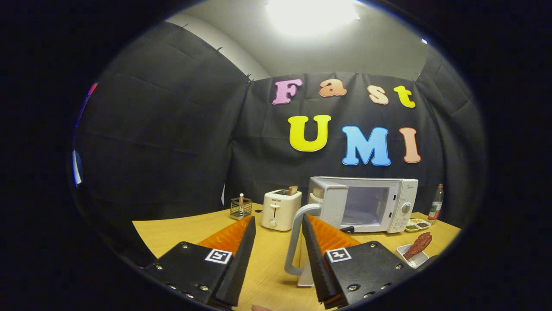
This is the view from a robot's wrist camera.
Q: Compare pixel (160, 180) with pixel (368, 105): which one is closer to the camera?
A: Pixel (160, 180).
Q: For the log: distance between pixel (279, 151) and pixel (158, 163)?
A: Around 79.2 cm.
Q: Which is closer to the camera if you compare pixel (279, 151) and pixel (158, 163)?
A: Pixel (158, 163).
Q: What's the as-the-crow-flies distance from pixel (348, 165) to pixel (225, 214)?
A: Around 77.2 cm.
Q: how far is it pixel (160, 180) to pixel (234, 205)
A: Around 46.6 cm.
